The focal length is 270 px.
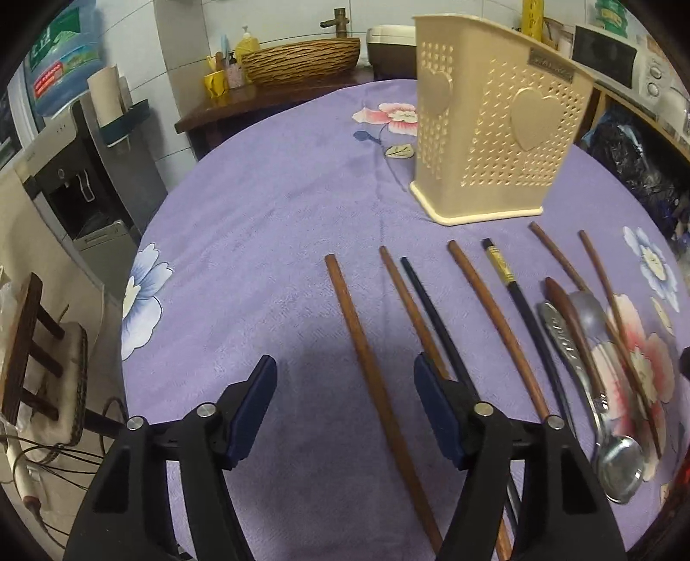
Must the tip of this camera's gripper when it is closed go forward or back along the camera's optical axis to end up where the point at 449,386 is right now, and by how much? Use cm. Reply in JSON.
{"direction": "back", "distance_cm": 4.4}

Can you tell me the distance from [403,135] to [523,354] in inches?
11.26

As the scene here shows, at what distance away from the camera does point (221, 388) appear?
0.127 meters

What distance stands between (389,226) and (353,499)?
0.175 metres

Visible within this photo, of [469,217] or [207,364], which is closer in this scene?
[207,364]

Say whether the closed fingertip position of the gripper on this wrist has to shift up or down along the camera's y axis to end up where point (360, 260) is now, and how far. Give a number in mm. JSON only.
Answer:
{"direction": "up", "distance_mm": 54}

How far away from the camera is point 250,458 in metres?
0.106

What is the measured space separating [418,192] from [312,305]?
0.136 m

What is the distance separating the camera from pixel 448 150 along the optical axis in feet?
0.476

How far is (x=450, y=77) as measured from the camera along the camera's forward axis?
0.350 ft

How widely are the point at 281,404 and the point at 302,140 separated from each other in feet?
0.974

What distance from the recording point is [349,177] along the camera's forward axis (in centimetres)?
23.1

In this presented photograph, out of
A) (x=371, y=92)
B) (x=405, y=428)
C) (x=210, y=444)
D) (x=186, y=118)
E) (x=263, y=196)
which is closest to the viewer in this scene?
(x=210, y=444)

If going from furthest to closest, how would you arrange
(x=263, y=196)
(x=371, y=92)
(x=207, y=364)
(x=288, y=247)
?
1. (x=371, y=92)
2. (x=263, y=196)
3. (x=288, y=247)
4. (x=207, y=364)

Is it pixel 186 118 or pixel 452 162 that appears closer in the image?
pixel 452 162

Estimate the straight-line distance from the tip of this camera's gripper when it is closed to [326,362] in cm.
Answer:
1.1

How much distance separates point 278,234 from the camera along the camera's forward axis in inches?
7.51

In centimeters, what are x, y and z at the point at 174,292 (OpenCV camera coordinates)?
(-12.6, 0.2, 16.5)

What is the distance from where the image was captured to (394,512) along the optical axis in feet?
0.291

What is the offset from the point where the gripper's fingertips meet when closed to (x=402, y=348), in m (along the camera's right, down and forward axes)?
(0.030, -0.003, 0.007)

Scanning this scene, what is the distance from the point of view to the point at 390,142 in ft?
0.904

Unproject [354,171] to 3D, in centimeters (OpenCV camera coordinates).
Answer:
(0.8, -11.3, 23.6)

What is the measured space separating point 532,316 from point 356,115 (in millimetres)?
357

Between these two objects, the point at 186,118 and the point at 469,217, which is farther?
the point at 186,118

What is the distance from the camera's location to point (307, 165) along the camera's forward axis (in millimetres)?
250

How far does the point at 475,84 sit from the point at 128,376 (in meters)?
0.283

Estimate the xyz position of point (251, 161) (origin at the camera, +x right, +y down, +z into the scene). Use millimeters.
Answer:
(-110, -149, 269)
